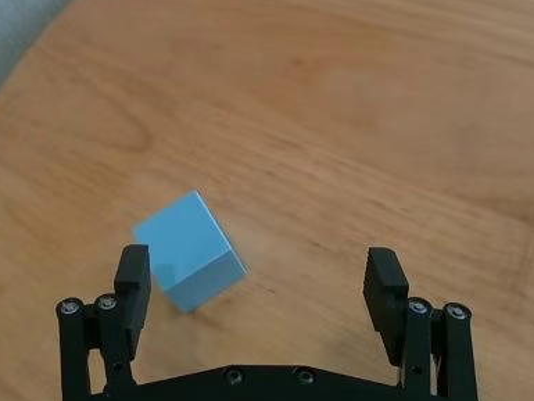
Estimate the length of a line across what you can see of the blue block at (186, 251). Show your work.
Real size ≈ 3.9 cm
Endpoints: (162, 211), (214, 295)
Size in pixels = √((214 − 162)² + (295 − 211)²) = 99 px
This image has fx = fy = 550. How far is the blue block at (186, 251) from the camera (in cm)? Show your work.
Distance = focal length × real size / size in pixels = 550 × 3.9 / 99 = 21.7 cm
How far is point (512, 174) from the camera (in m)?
0.222
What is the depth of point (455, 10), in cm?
27.3
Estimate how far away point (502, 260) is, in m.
0.205
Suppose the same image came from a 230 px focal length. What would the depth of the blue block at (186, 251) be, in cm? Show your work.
Distance = focal length × real size / size in pixels = 230 × 3.9 / 99 = 9.1 cm
